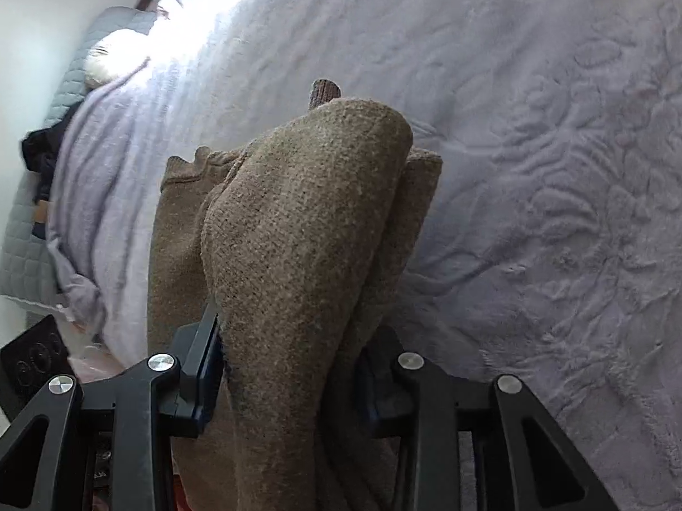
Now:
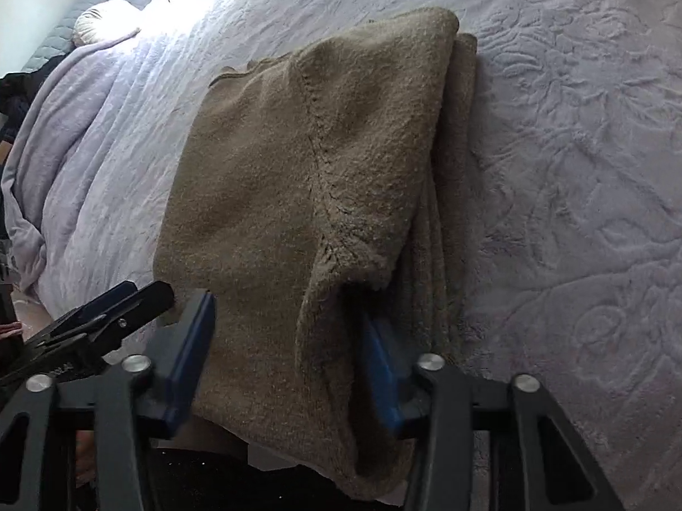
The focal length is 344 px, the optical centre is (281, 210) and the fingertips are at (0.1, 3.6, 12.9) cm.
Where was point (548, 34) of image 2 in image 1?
[614, 152]
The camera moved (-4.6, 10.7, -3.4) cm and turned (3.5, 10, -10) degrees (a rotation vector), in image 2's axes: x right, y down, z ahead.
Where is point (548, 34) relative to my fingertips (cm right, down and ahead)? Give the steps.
Same point in image 1: (614, 152)
Lens distortion: too large to triangulate
Depth by eye ~ 13.6 cm
Right of the camera ~ 15.7 cm
Down from the camera ~ -10.3 cm
Offset = (right, down, depth) - fingertips = (15.7, -10.3, 13.6) - (0.1, 3.6, 12.9) = (15.6, -13.9, 0.7) cm
Between the fingers? no
